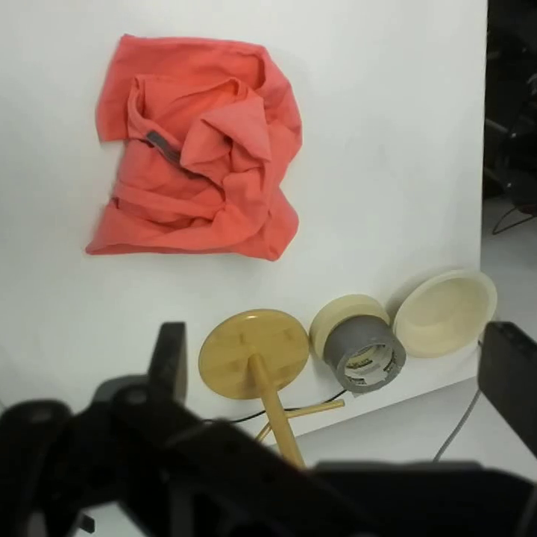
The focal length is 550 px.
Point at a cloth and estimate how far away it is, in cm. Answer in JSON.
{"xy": [198, 105], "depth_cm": 55.2}
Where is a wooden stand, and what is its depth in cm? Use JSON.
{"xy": [255, 351], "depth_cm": 77.6}
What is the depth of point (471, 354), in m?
0.91
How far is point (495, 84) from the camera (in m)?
1.18
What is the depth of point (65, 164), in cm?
59.6
